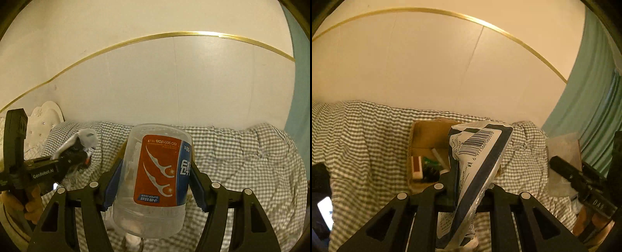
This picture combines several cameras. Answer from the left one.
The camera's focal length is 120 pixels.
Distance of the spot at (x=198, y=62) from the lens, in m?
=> Around 0.442m.
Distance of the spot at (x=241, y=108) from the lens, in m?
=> Around 0.476m.
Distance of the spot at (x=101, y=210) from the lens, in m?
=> Around 0.064m.
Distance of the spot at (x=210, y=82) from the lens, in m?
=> Around 0.473m.
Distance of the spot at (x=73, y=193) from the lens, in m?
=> Around 0.068m.
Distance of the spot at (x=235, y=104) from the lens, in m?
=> Around 0.480m.
